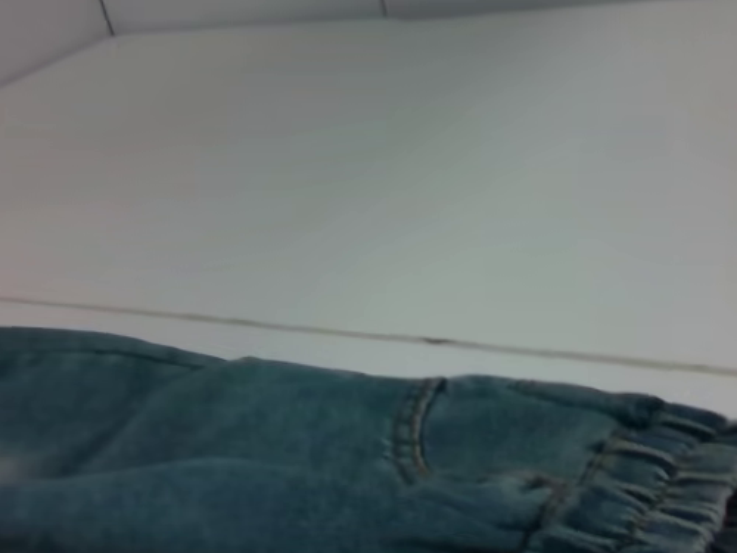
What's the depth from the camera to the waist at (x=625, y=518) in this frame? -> 9.8 inches.
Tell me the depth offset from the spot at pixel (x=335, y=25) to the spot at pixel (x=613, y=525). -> -30.0 inches.
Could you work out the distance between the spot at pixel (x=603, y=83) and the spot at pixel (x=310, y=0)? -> 17.2 inches.
